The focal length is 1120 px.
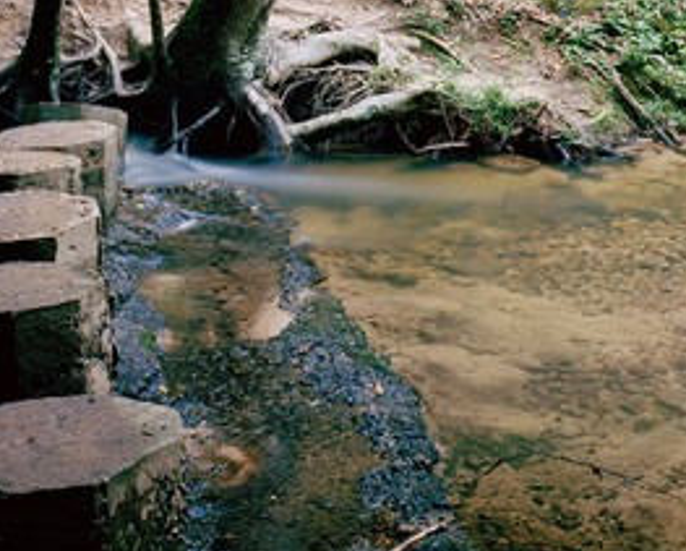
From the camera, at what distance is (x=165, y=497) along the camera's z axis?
2427 millimetres

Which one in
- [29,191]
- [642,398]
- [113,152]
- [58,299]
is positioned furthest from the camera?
[113,152]

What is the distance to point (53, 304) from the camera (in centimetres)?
303

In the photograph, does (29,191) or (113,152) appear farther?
(113,152)

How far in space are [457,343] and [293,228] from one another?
199 centimetres

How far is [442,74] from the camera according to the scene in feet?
29.9

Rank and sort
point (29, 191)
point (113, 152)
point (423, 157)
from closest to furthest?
point (29, 191) → point (113, 152) → point (423, 157)

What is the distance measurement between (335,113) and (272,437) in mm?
4984

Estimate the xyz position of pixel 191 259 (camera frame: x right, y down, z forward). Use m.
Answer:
(-0.77, -0.09, 5.92)

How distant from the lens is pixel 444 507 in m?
3.73

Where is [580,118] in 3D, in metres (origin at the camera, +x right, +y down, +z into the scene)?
(1.98, -1.30, 9.13)

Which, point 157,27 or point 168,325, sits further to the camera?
point 157,27

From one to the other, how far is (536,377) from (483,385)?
268mm

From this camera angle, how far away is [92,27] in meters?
9.19

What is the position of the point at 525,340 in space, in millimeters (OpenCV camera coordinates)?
(863, 304, 5272)

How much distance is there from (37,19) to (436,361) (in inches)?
146

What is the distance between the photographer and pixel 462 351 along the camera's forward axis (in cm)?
509

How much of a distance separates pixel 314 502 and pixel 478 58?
22.2 feet

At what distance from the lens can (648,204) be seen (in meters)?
7.66

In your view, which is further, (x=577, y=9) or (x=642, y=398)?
(x=577, y=9)

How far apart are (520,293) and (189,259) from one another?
1.73 metres

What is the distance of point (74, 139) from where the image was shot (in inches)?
199

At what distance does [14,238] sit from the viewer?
3.46 meters
